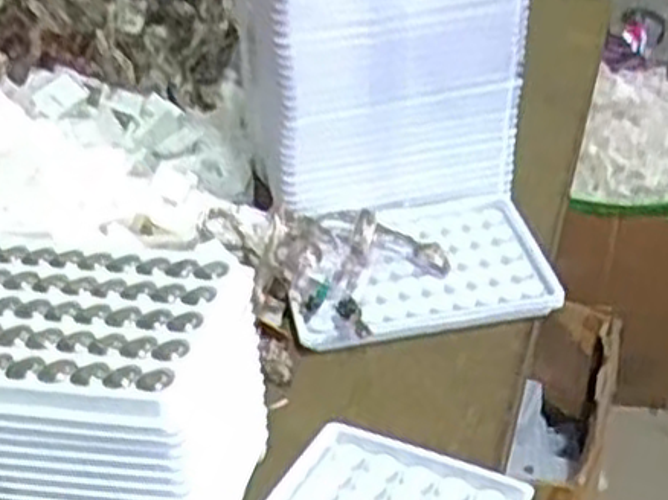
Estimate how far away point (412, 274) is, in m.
0.523
